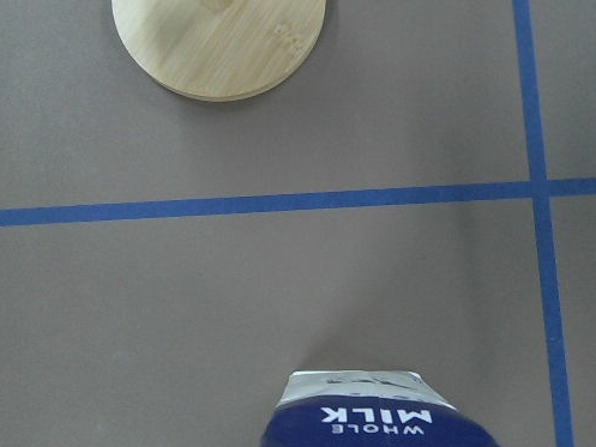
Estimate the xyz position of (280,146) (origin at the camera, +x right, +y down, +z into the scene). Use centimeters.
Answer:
(-1.1, -4.6, 34.0)

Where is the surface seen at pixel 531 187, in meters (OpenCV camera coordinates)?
(0.139, -0.021, 0.332)

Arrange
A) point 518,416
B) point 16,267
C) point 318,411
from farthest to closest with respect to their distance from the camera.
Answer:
point 16,267 → point 518,416 → point 318,411

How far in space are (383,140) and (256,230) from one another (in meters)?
0.094

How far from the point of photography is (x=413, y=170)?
0.335 m

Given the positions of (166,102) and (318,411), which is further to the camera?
(166,102)

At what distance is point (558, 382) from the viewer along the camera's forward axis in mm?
315

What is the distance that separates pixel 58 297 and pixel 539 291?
283 mm

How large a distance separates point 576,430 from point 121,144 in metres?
0.315

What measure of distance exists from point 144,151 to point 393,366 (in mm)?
196

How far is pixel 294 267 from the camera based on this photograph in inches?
12.95

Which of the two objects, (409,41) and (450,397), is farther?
(409,41)

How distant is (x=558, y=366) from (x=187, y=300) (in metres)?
0.218

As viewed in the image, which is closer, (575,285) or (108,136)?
(575,285)

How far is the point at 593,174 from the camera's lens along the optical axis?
0.332 m

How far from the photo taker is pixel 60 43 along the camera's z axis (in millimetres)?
354

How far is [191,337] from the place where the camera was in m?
0.325

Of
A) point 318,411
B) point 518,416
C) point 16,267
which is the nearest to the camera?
point 318,411

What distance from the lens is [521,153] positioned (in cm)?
33.5

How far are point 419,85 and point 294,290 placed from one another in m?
0.145

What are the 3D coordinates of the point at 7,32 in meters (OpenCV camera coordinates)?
(-0.181, -0.119, 0.356)

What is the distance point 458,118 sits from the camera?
0.339 m

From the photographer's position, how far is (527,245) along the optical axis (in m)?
0.327
